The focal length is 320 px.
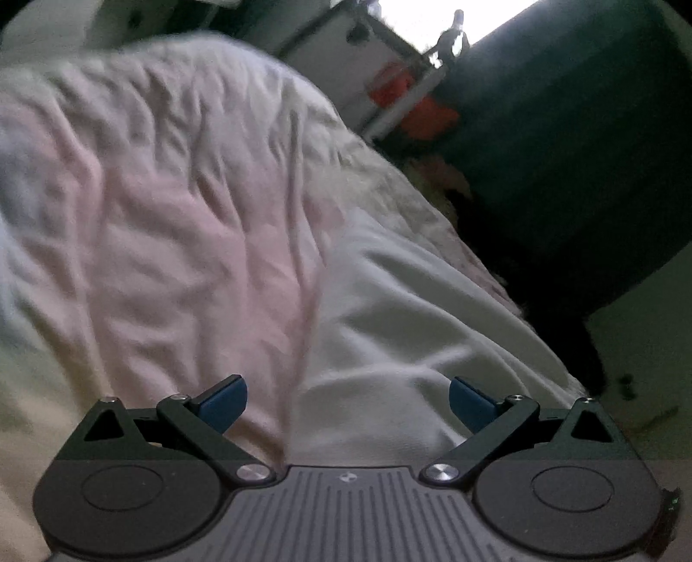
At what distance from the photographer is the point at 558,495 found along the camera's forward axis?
0.148 ft

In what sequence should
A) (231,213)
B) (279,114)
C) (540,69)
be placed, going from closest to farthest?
(231,213) → (279,114) → (540,69)

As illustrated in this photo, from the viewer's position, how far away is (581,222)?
138.3 cm

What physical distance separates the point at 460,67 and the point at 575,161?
743 millimetres

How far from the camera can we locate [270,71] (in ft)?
1.28

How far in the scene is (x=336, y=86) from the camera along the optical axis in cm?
136.6

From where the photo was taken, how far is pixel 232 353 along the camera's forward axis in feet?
0.59

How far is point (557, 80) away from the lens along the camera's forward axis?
1.01 metres

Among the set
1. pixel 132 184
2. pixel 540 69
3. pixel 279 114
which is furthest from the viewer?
pixel 540 69

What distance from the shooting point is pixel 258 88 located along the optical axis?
1.117 feet

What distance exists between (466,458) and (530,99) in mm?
1683

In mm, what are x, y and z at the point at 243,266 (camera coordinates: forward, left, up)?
(226, 76, 29)

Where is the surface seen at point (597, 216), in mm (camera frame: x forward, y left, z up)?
(1337, -1375, 492)

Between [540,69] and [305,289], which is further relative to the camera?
[540,69]

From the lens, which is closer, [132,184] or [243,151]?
[132,184]

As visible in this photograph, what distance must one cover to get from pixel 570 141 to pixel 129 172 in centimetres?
176.8

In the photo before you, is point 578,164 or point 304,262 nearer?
point 304,262

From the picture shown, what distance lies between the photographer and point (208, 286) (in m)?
0.19

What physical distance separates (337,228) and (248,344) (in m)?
0.19

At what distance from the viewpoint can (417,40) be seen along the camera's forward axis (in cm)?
119.1

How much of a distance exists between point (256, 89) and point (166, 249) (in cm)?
28.9

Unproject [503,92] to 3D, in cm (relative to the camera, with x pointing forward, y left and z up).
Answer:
(113.3, -72.4, 99.7)
